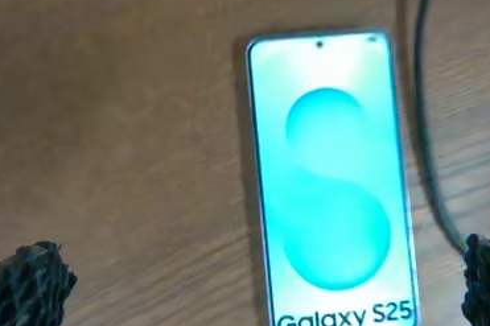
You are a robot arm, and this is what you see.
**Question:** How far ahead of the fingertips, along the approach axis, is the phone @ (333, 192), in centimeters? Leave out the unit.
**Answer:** 9.7

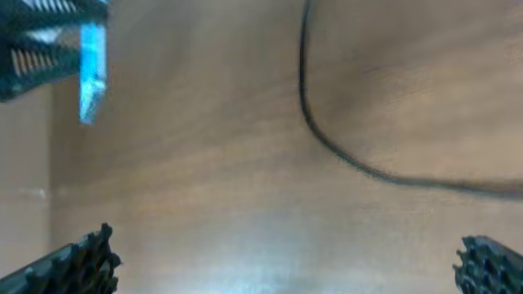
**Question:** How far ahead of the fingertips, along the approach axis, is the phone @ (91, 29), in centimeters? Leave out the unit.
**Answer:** 21.8

